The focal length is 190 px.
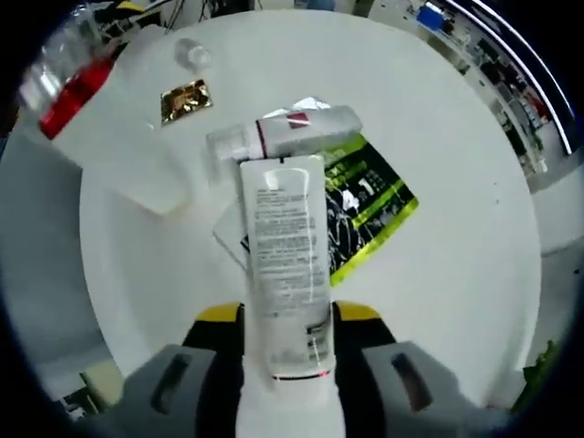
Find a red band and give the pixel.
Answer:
(78,97)

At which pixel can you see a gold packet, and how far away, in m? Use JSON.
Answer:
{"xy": [185, 98], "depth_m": 0.168}

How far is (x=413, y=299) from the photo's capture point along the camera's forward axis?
0.137m

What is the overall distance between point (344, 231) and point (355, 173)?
0.051 meters

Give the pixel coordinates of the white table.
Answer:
[455, 246]

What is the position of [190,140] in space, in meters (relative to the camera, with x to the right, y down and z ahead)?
(-0.095, -0.075, 0.155)

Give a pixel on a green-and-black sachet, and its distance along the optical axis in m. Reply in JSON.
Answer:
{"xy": [370, 196], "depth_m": 0.150}

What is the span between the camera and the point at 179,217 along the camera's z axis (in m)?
0.137

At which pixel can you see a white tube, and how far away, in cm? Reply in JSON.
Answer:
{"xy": [285, 271], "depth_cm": 10.6}

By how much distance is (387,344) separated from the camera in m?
0.063

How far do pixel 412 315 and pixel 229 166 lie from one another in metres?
0.211

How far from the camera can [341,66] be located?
210mm

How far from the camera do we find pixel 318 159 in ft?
0.430

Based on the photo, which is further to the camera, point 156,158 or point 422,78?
point 422,78

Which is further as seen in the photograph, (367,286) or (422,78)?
(422,78)

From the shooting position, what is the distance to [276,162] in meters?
0.130

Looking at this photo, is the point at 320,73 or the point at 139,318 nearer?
the point at 139,318

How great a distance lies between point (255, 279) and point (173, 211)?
91 millimetres

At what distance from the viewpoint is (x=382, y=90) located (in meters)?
0.203

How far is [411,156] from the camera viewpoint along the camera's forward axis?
6.90 inches

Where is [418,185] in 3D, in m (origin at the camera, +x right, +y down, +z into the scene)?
(0.134, -0.034, 0.166)

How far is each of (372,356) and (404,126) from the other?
9.47 inches
